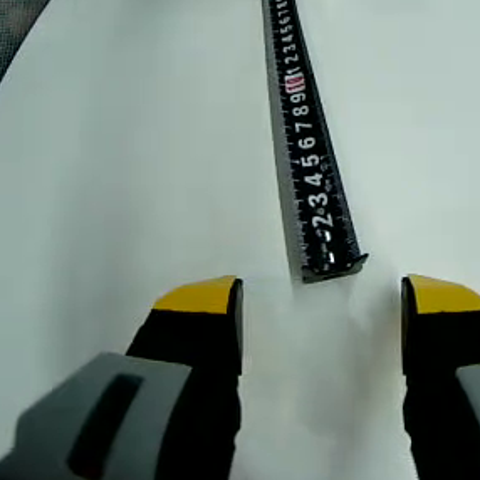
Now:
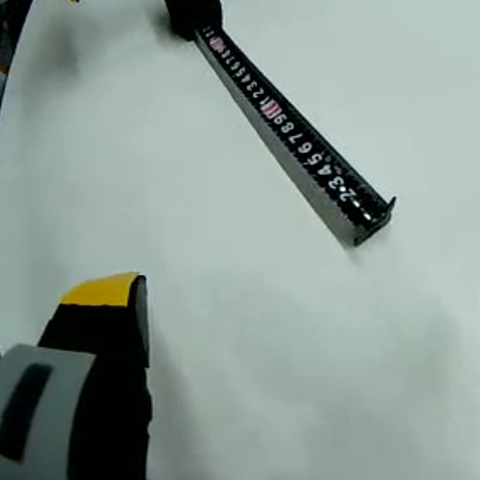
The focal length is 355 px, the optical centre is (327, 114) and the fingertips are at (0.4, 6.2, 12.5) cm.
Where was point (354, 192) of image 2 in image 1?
[330, 221]
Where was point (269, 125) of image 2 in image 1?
[283, 101]
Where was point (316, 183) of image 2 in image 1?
[294, 192]
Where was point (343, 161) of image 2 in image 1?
[337, 178]
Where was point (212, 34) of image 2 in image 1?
out of view
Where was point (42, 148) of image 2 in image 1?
[74, 47]
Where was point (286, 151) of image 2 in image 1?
[284, 140]
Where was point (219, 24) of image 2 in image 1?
out of view
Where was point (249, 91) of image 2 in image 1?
[283, 54]
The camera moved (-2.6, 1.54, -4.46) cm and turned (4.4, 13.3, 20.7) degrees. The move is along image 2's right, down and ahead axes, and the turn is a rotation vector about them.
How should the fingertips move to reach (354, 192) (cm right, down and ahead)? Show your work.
In image 1: (330, 221)
Lens distortion: small
Without the rotation = (330, 221) rotated by (-4.4, -13.3, -20.7) degrees = (292, 259)
Parallax in y = 259 - 192 = 67 px
Pixels from centre = 259 - 114 = 145 px
Depth = (focal length * move down - pixels from centre * move ahead) / parallax = (355 * 1.54 - 145 * (-4.46)) / 67 = (546.7 - (-646.7)) / 67 = 1193.4 / 67 = 17.8 cm
Right of the camera = (x - centre x) * depth / focal length = (354 - 327) * 17.8 / 355 = 1.4 cm
Down from the camera = (y - centre y) * depth / focal length = (192 - 114) * 17.8 / 355 = 3.9 cm
From the fingertips = (right, down, depth) - fingertips = (1.4, 3.9, 17.8) - (0.4, 6.2, 12.5) = (1.0, -2.3, 5.3) cm
Between the fingers? no
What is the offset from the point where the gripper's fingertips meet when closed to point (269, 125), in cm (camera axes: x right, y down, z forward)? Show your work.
In image 1: (283, 101)
Lens distortion: small
Without the rotation = (283, 101) rotated by (-4.4, -13.3, -20.7) degrees = (200, 161)
Parallax in x = 200 - 269 = -69 px
Pixels from centre = 200 - 327 = -127 px
Depth = (focal length * move right - pixels from centre * move ahead) / parallax = (355 * (-2.6) - (-127) * (-4.46)) / (-69) = (-923 - 566.42) / (-69) = -1489.42 / (-69) = 21.6 cm
Right of the camera = (x - centre x) * depth / focal length = (269 - 327) * 21.6 / 355 = -3.5 cm
Down from the camera = (y - centre y) * depth / focal length = (125 - 114) * 21.6 / 355 = 0.7 cm
From the fingertips = (right, down, depth) - fingertips = (-3.5, 0.7, 21.6) - (0.4, 6.2, 12.5) = (-3.9, -5.5, 9.1) cm
Between the fingers? no
